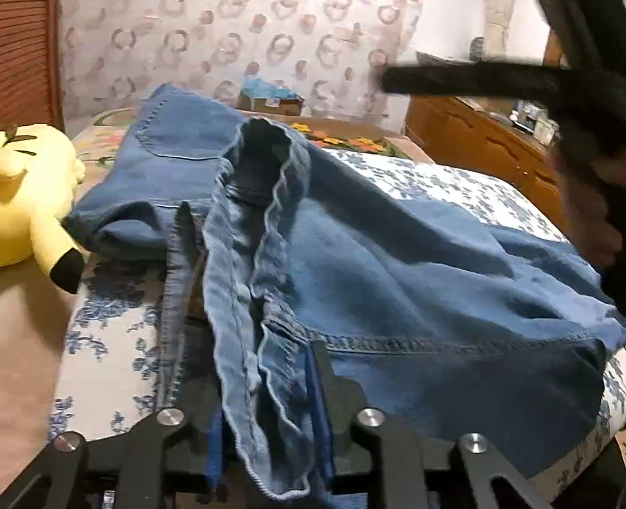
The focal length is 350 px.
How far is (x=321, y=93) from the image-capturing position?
203.4cm

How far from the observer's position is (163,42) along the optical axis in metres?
1.58

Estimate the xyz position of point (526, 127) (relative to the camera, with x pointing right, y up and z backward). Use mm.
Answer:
(1203, 701, -1587)

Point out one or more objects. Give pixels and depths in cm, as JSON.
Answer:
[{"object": "yellow plush toy", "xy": [11, 194], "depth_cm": 37.0}, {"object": "wooden dresser", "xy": [477, 138], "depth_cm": 168.8}]

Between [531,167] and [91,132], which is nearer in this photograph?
[91,132]

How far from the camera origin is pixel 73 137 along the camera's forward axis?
1717 millimetres

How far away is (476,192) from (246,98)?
1.64 m

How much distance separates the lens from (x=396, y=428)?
74mm

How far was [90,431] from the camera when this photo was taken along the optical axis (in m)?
0.14

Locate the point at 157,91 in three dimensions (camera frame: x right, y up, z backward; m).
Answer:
(-0.178, 0.196, -0.353)

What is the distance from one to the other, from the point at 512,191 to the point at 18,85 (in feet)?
4.04

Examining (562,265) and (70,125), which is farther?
(70,125)

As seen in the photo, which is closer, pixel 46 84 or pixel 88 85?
pixel 46 84

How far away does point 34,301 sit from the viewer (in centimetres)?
41.1

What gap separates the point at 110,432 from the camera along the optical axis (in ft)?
0.47

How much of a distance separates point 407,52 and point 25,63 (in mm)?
2123

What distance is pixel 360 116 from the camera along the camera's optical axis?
2.18m

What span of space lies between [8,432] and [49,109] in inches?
40.96
